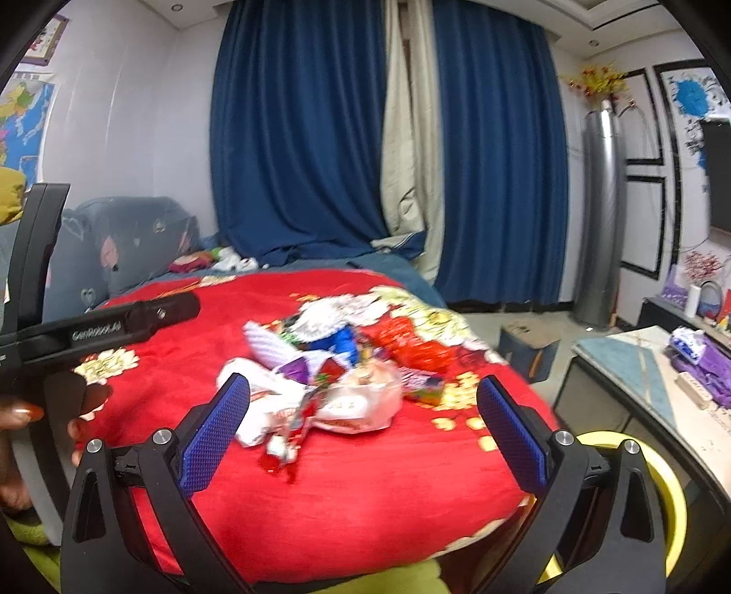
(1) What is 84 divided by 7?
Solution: It's 12.
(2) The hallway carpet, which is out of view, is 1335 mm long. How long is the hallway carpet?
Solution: The hallway carpet is 1335 mm long.
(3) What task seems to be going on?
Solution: Someone seems to be using hand-held grippers to clear a pile of wrappers and bags off a bed.
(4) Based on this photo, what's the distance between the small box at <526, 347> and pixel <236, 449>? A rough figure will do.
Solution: 127 cm
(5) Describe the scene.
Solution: A room is seen through a wide lens, with a gripper's two jaws in the foreground and another hand-held gripper at the left. A heap of crumpled bags and wrappers lies on a red floral cover. Behind it are tall blue curtains, and a table with various items stands on the right.
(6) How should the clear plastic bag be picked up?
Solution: Pinch a gathered fold of the plastic gently and lift slowly so it doesn't slip or tear.
